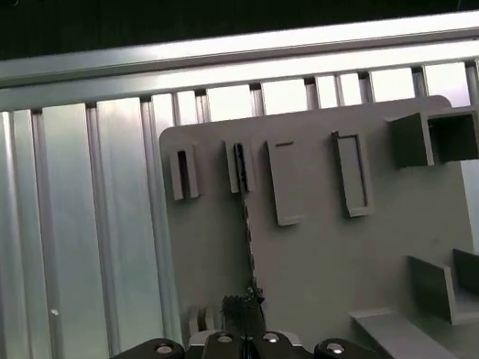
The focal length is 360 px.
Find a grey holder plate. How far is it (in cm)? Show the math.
Pixel: (339, 212)
Opposite edges: (173, 246), (470, 233)
Span in the image = √((470 - 173)² + (246 - 233)²) = 297 px
True span ≈ 20.7 cm
Depth = focal length · true span / span in the image = 360 · 20.7 / 297 = 25.1 cm
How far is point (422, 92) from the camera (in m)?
0.263
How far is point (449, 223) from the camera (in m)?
0.250
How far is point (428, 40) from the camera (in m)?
0.270
